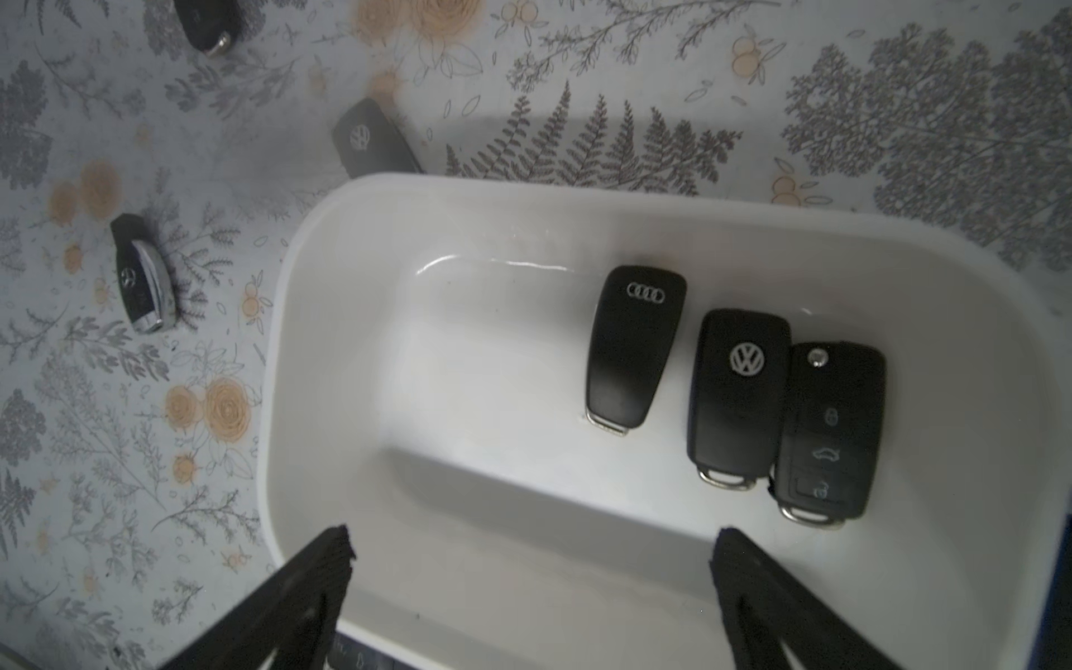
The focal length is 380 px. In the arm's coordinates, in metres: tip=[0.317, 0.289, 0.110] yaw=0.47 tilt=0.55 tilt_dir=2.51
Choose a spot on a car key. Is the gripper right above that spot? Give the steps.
Car key: pixel (742, 350)
Going straight down, the gripper lands at: (581, 452)
Offset right in the picture ≈ 0.066 m
Offset up in the picture ≈ 0.047 m
Picture right, in the arm's axes = (cos(yaw), sin(yaw)) = (cos(0.47), sin(0.47)) = (0.892, 0.453)
Picture up, in the arm's axes = (-sin(yaw), cos(yaw)) = (-0.453, 0.892)
Move = offset right × picture right + offset up × picture up = 0.066 × (0.892, 0.453) + 0.047 × (-0.453, 0.892) = (0.038, 0.072) m
Goal = tip + move = (0.317, 0.289) + (0.038, 0.072) = (0.355, 0.361) m
Distance to move = √(0.038² + 0.072²) = 0.081 m
Lined up (within 0.02 m)? 0.081 ≥ 0.02, so no
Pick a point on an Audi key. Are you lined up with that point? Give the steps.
Audi key: pixel (642, 298)
Going straight down, the gripper lands at: (581, 452)
Offset right in the picture ≈ 0.027 m
Offset up in the picture ≈ 0.067 m
Picture right, in the arm's axes = (cos(yaw), sin(yaw)) = (cos(0.47), sin(0.47)) = (0.892, 0.453)
Picture up, in the arm's axes = (-sin(yaw), cos(yaw)) = (-0.453, 0.892)
Move = offset right × picture right + offset up × picture up = 0.027 × (0.892, 0.453) + 0.067 × (-0.453, 0.892) = (-0.006, 0.072) m
Goal = tip + move = (0.317, 0.289) + (-0.006, 0.072) = (0.311, 0.361) m
Distance to move = √((-0.006)² + 0.072²) = 0.072 m
Lined up (within 0.02 m)? 0.072 ≥ 0.02, so no
